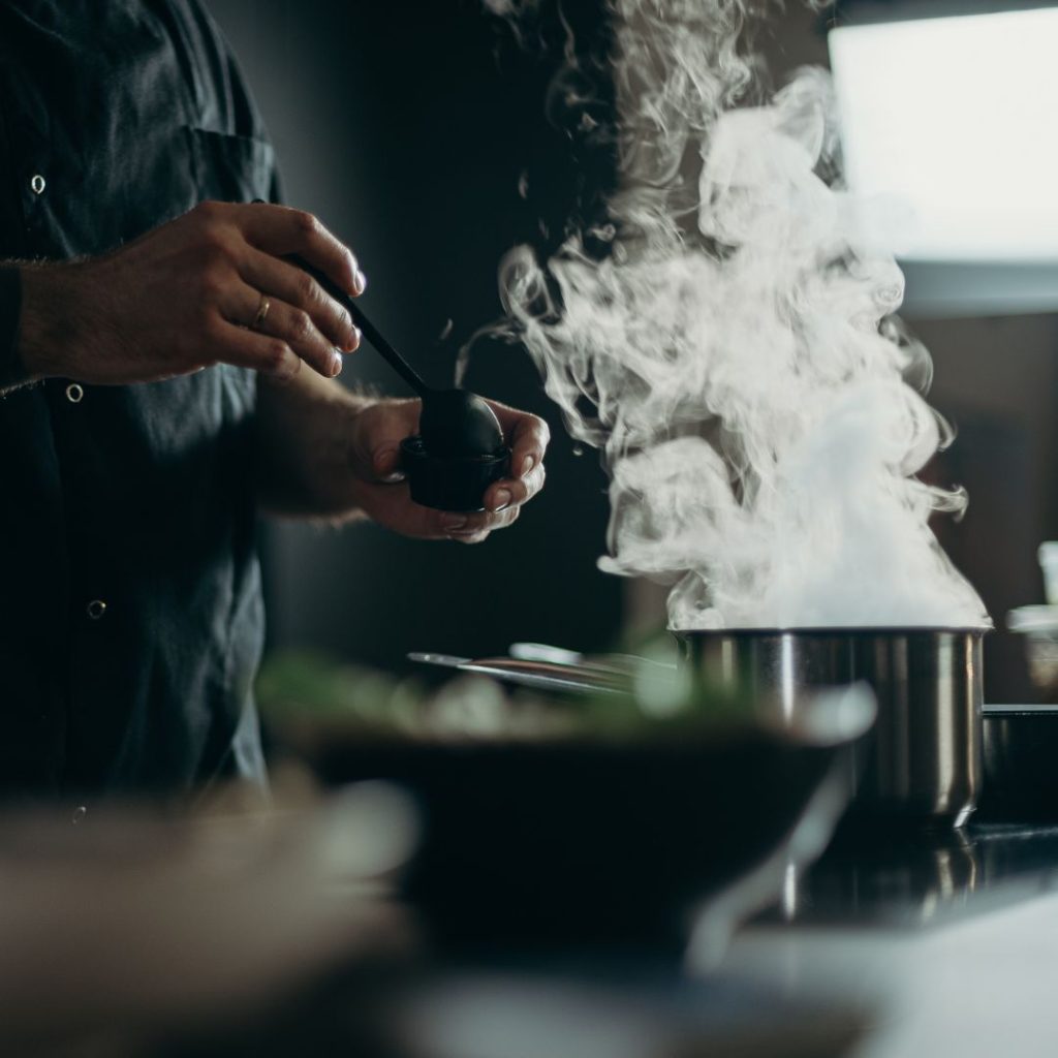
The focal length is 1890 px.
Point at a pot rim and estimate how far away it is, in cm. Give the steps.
Location: (837, 630)
Opposite edges: (668, 630), (993, 630)
Apparent size = 993 - 668 = 325 px
Physical size ≈ 20.0 cm
Depth = focal length · physical size / apparent size = 1890 · 20.0 / 325 = 116.3 cm
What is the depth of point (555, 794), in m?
0.862
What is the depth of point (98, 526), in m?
1.669
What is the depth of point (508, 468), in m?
1.575
